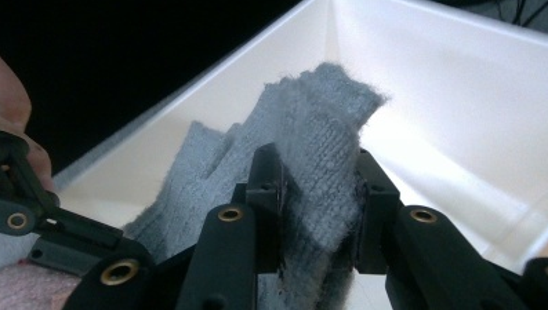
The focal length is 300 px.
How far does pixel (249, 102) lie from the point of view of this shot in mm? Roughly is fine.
268 millimeters
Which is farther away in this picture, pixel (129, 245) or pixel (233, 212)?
pixel (129, 245)
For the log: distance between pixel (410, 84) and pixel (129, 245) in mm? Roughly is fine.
244 millimeters
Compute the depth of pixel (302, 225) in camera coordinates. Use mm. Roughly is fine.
85 millimeters
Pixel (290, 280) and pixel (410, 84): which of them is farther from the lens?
pixel (410, 84)
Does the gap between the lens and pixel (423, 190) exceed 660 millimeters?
no
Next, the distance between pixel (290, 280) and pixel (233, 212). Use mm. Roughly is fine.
32 millimeters
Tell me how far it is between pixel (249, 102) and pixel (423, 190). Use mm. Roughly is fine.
178 millimeters
